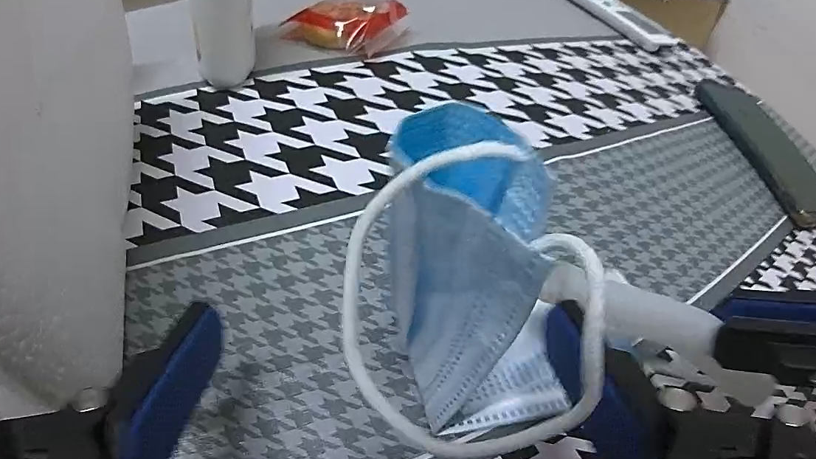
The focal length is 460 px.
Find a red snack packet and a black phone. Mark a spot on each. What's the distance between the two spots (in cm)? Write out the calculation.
Red snack packet: pixel (364, 26), depth ≈ 28.5 cm
Black phone: pixel (741, 116), depth ≈ 27.9 cm
Difference in the image plane ≈ 30.5 cm
Depth difference = 28.5 - 27.9 = 0.6 cm
Straight-line distance = sqrt(difference in the image plane^2 + depth difference^2) = sqrt(30.5^2 + 0.6^2) = 30.5 cm
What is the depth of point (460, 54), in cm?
31.1
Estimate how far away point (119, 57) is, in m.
0.175
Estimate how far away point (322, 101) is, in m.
0.253
